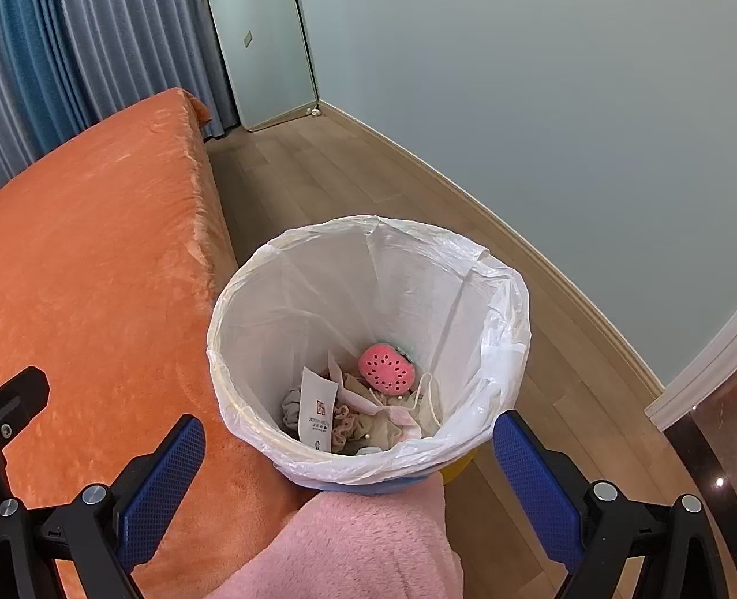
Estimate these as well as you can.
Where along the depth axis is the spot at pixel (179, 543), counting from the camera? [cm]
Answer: 19.0 centimetres
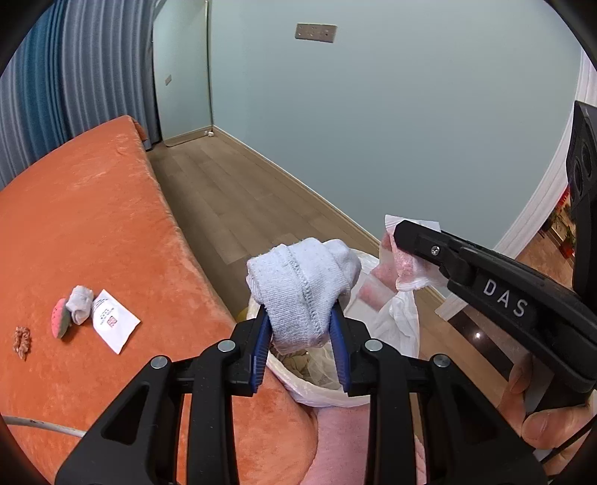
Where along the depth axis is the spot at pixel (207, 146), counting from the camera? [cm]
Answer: 171.3 centimetres
